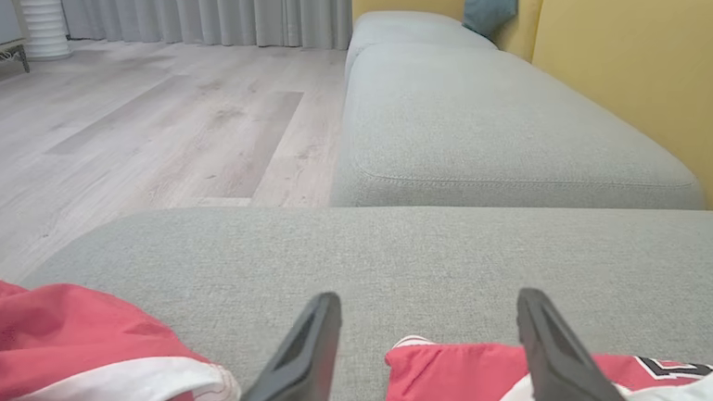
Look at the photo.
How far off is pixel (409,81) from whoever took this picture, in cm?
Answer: 99.1
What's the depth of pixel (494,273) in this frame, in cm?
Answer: 32.3
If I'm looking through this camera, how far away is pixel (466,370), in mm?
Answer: 206
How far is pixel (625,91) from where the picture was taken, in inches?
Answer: 36.4
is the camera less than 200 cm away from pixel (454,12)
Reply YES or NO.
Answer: NO
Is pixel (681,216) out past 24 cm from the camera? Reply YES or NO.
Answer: YES
